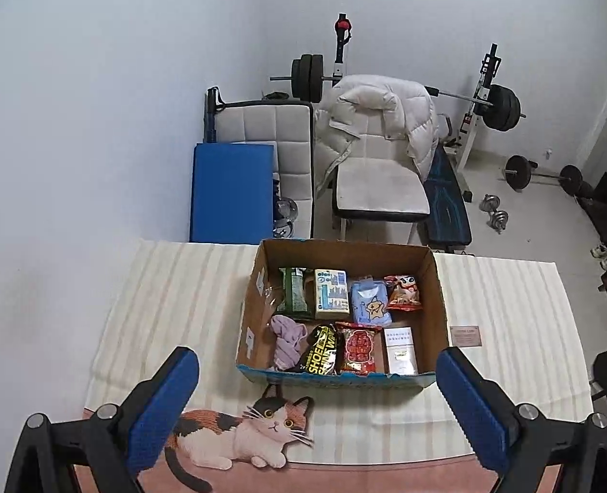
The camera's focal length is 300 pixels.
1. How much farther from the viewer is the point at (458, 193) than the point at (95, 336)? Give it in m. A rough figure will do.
by 1.10 m
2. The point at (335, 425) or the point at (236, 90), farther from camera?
My answer is the point at (236, 90).
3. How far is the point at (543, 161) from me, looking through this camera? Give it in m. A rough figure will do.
Somewhere near 1.94 m.
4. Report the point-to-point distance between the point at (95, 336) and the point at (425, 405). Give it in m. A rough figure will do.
About 0.69 m.
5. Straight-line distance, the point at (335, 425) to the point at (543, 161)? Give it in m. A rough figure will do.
Approximately 2.85 m.
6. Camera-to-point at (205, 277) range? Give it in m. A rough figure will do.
Estimated at 0.63 m.
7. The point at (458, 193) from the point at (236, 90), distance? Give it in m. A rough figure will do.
approx 1.39 m
